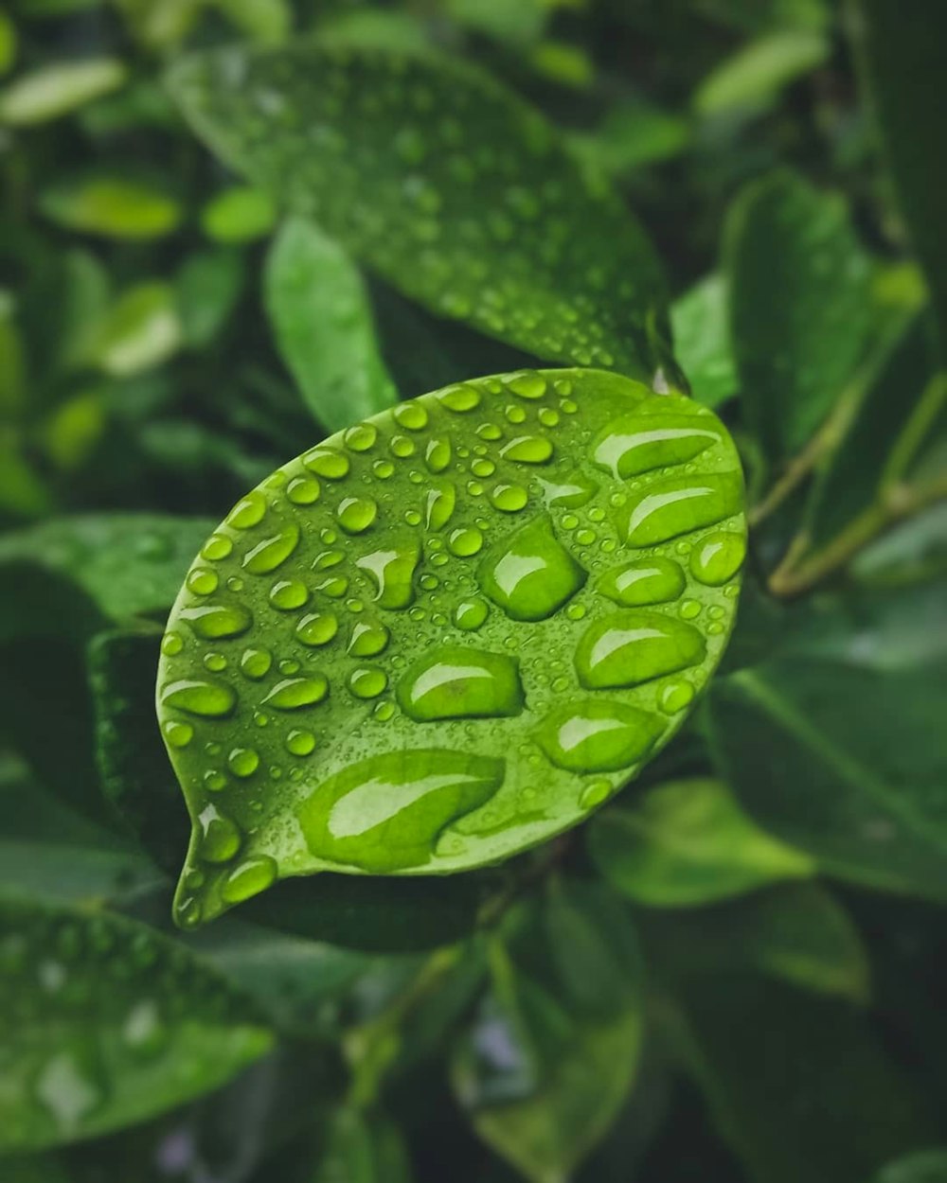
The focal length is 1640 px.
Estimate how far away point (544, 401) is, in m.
0.13
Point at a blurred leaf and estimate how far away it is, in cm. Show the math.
Pixel: (440, 193)
Opposite edges: (188, 58), (661, 321)
Apparent size = sqrt((661 - 188)**2 + (321 - 58)**2) = 541 px
Actual size ~ 6.0 cm
Depth = focal length * actual size / apparent size = 1640 * 6.0 / 541 = 18.2 cm
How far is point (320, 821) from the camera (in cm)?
11.4
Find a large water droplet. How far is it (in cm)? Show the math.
Pixel: (396, 805)
Opposite edges: (306, 838), (502, 768)
Apparent size = sqrt((502 - 306)**2 + (838 - 768)**2) = 208 px
Actual size ~ 1.5 cm
Depth = focal length * actual size / apparent size = 1640 * 1.5 / 208 = 11.8 cm
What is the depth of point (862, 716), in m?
0.23
